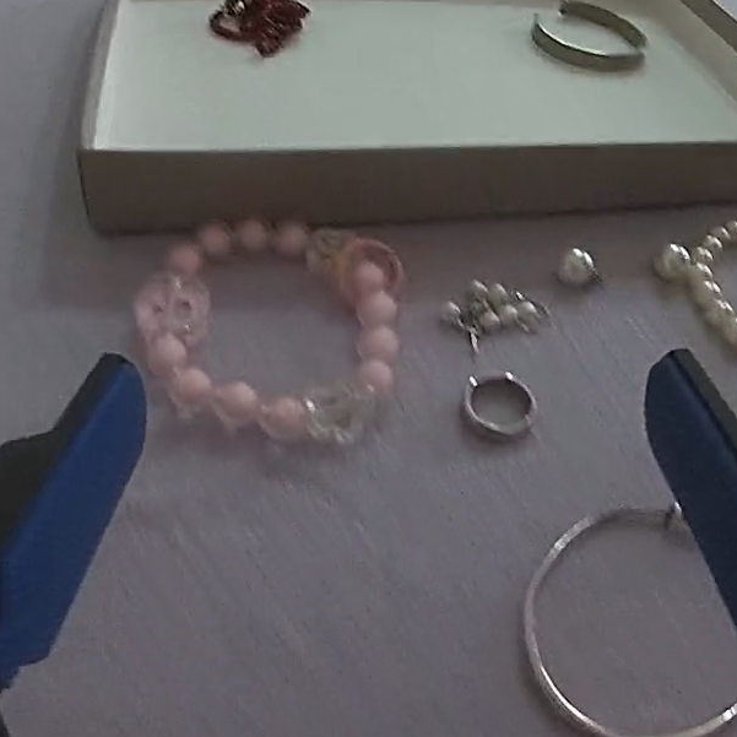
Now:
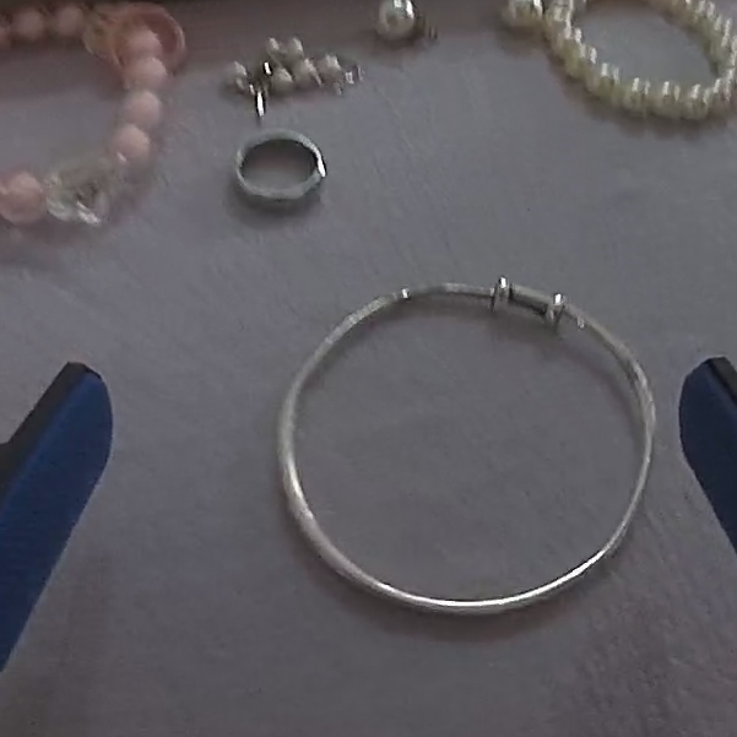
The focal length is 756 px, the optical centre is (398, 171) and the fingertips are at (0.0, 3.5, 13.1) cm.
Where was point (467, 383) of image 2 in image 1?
[653, 584]
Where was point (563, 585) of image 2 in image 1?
[719, 725]
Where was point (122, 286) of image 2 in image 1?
[377, 501]
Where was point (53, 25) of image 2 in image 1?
[276, 240]
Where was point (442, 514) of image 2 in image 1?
[641, 680]
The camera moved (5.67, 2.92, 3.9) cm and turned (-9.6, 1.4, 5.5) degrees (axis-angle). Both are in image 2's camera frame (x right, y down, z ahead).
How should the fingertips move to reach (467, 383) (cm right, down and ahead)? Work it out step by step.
Same point in image 1: (653, 584)
Lens distortion: too large to triangulate
Depth by eye ~ 14.6 cm
Right of the camera = (x - centre x) * depth / focal length = (467 - 398) * 14.6 / 756 = 1.3 cm
Down from the camera = (y - centre y) * depth / focal length = (383 - 171) * 14.6 / 756 = 4.1 cm
From the fingertips = (right, down, depth) - fingertips = (1.3, 4.1, 14.6) - (0.0, 3.5, 13.1) = (1.3, 0.6, 1.5) cm
Between the fingers? maybe
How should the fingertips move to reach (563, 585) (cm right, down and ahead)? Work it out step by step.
Same point in image 1: (719, 725)
Lens distortion: too large to triangulate
Depth by eye ~ 11.6 cm
Right of the camera ~ 2.9 cm
Down from the camera ~ 7.3 cm
From the fingertips = (right, down, depth) - fingertips = (2.9, 7.3, 11.6) - (0.0, 3.5, 13.1) = (2.9, 3.8, -1.5) cm
Between the fingers? no
